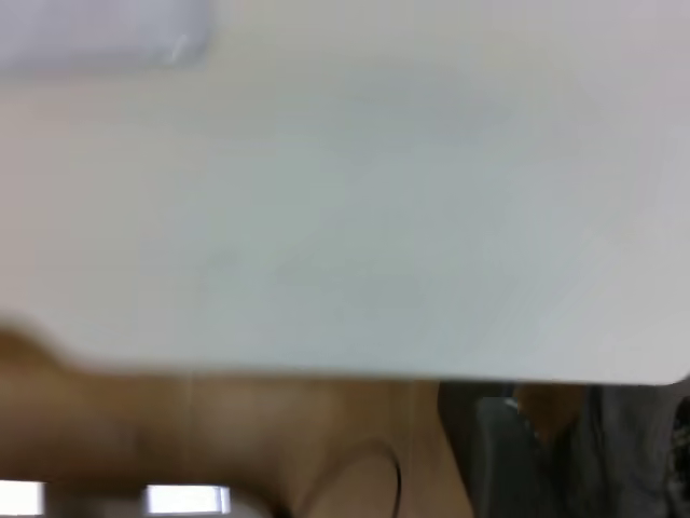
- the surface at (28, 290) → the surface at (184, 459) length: 83 cm.
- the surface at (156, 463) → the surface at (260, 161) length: 88 cm.
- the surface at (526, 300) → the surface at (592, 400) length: 43 cm.
